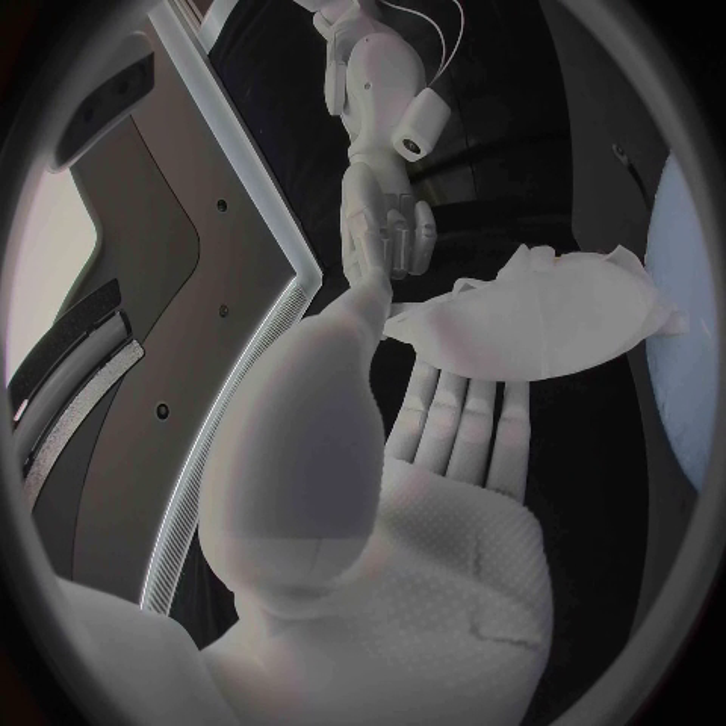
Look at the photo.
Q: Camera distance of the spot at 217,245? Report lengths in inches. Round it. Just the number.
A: 41
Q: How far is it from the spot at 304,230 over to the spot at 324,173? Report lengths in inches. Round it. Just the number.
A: 17
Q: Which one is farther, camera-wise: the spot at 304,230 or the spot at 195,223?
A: spot at 304,230
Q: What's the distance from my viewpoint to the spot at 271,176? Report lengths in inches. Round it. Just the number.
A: 46
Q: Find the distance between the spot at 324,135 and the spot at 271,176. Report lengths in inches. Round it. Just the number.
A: 20
